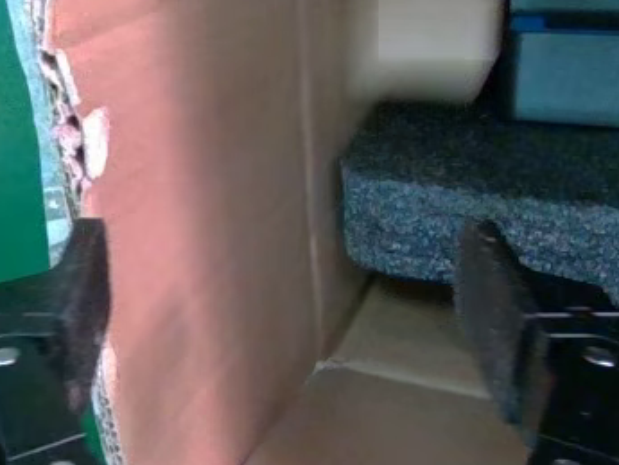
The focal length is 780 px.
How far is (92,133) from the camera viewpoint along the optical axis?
0.181 metres

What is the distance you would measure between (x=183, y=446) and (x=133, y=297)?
0.215 ft

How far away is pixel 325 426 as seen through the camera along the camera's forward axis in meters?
0.321

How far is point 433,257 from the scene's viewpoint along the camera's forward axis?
31.8cm

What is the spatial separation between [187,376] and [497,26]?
218mm

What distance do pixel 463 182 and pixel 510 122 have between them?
0.060m

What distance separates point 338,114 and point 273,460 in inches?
5.67

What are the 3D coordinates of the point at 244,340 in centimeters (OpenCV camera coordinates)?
(-2.4, 3.8, 28.0)

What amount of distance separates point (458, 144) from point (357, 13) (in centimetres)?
7.1

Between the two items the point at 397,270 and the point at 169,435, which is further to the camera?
the point at 397,270

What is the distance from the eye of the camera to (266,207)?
0.920ft

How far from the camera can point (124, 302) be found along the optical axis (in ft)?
0.670

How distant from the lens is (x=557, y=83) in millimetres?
345

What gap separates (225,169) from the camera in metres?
0.247

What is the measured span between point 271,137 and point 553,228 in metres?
0.108

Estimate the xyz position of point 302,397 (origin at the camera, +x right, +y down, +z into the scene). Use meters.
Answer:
(-0.004, 0.071, 0.337)

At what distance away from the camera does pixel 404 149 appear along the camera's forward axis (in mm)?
335

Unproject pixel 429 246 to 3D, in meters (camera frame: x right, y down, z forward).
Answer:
(0.046, 0.006, 0.316)

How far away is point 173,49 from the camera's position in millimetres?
210

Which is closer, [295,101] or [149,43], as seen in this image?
[149,43]
